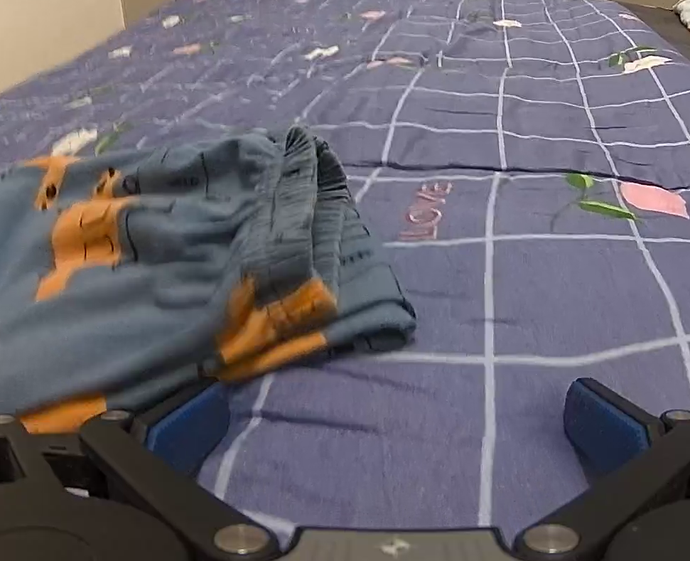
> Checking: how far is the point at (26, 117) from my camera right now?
Roughly 0.50 m
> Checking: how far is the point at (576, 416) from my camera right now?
Roughly 0.12 m
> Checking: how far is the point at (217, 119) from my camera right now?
Roughly 0.41 m
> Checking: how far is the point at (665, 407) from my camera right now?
Roughly 0.13 m
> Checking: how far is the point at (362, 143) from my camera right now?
Roughly 0.30 m
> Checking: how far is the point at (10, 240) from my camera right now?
Roughly 0.22 m
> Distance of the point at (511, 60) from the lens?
Roughly 0.45 m
